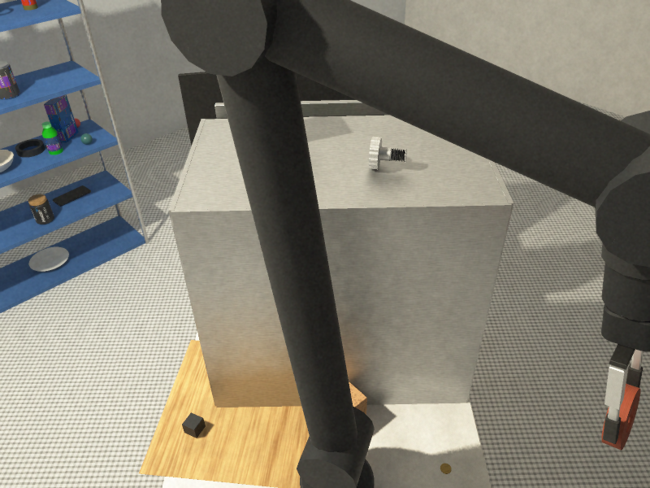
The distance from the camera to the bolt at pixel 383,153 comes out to 831 millimetres.
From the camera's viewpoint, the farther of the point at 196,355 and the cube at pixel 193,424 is the point at 196,355.
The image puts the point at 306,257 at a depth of 597 millimetres.
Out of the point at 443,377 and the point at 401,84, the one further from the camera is the point at 443,377.
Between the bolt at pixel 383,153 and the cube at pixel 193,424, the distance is 581 millimetres.
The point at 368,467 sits 922 millimetres from the camera.
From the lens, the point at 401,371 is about 996 millimetres away.
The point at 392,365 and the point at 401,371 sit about 23 millimetres from each other.
